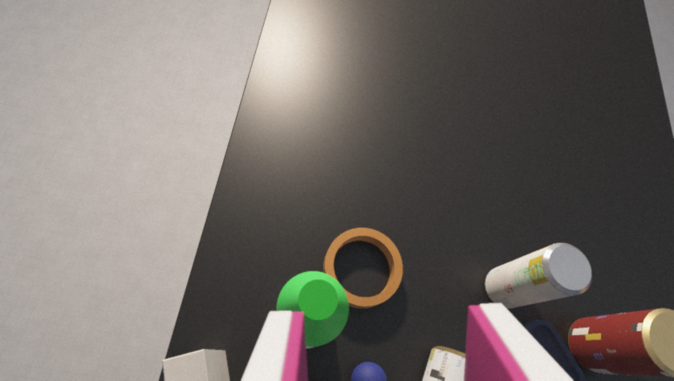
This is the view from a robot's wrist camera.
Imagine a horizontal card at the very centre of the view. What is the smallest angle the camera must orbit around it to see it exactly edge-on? around 67 deg
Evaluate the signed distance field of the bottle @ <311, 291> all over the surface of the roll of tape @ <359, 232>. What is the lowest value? around 0.012 m
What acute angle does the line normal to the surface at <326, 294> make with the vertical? around 0 deg
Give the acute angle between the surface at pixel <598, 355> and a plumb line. around 0 deg
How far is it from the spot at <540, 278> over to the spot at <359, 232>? around 0.207 m
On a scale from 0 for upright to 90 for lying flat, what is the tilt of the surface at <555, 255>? around 90 deg
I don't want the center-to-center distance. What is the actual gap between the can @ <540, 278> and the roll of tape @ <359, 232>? around 0.115 m
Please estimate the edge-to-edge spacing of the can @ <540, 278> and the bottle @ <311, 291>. around 0.202 m
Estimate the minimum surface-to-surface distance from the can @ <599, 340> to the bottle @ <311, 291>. around 0.300 m
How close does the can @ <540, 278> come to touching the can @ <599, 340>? around 0.068 m
